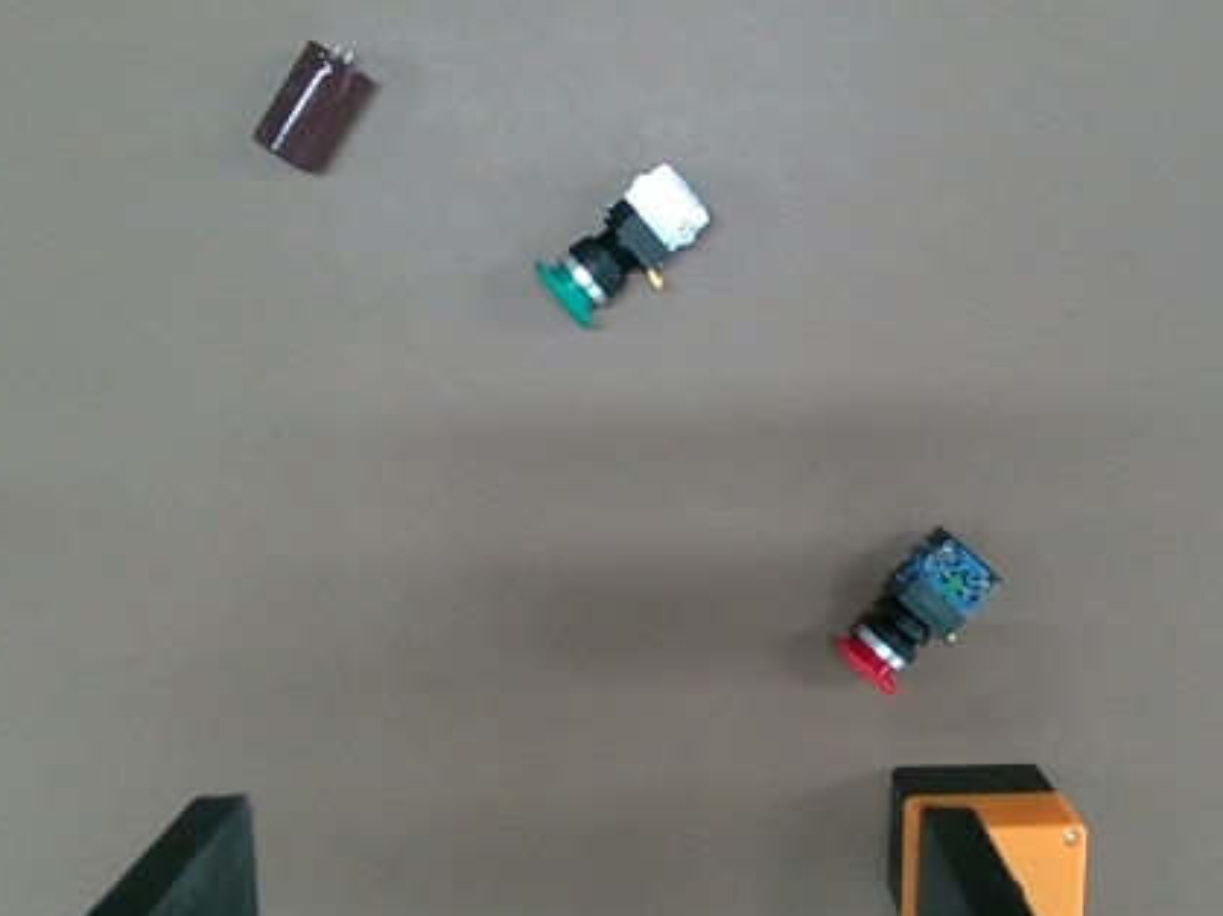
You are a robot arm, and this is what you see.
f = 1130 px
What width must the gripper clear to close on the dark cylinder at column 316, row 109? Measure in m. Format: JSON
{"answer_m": 0.034}

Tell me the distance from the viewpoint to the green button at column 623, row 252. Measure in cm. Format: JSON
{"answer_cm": 50.5}

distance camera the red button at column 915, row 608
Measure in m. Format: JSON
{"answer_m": 0.529}

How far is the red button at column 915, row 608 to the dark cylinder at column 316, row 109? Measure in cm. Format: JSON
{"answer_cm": 35.2}

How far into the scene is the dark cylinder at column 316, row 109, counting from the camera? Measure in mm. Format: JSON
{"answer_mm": 493}

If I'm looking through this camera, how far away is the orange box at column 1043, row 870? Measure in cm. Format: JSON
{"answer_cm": 51.2}

